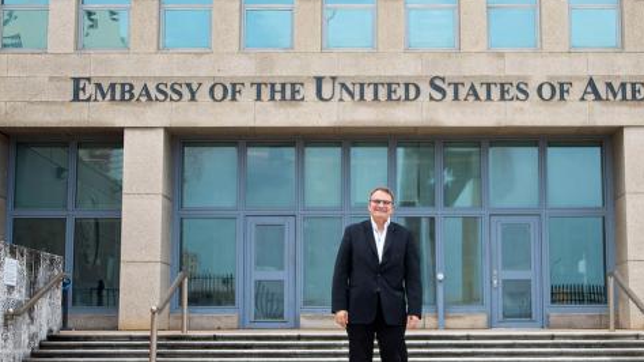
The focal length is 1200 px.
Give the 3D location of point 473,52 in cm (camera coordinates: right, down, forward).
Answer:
(267, -226, 2099)

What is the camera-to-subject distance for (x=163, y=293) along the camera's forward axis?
21258mm

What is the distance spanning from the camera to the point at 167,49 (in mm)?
21580

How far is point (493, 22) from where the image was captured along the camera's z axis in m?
21.5

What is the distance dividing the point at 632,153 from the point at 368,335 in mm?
12738

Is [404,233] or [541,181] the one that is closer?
[404,233]

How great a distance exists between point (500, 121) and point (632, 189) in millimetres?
2571

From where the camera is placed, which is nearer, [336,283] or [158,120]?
[336,283]

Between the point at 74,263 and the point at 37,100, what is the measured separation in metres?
3.06

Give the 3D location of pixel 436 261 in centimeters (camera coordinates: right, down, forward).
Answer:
(208, 146, 2178)

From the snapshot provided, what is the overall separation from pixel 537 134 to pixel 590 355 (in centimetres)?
568

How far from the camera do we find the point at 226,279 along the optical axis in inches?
863

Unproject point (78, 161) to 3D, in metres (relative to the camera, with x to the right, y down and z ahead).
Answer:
(-4.46, -0.37, 22.32)

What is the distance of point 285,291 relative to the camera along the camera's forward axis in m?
21.8

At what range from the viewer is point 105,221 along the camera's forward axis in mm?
22103

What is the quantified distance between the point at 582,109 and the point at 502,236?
280cm

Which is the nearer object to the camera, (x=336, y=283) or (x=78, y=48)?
(x=336, y=283)

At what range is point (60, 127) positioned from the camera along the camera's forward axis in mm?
21271

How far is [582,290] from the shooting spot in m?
21.6

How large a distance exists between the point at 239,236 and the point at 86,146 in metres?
3.29

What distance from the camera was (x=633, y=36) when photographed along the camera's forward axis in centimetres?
2099
